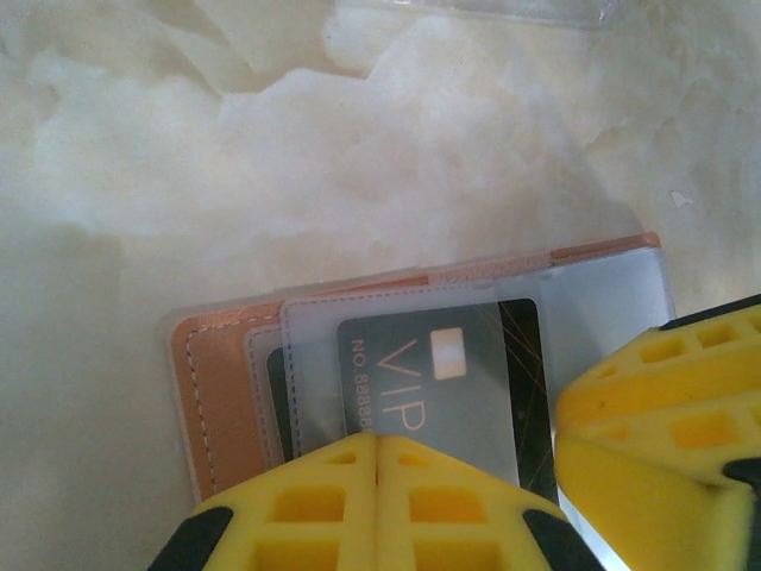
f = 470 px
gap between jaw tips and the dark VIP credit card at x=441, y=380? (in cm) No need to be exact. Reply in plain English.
2 centimetres from the fingertips.

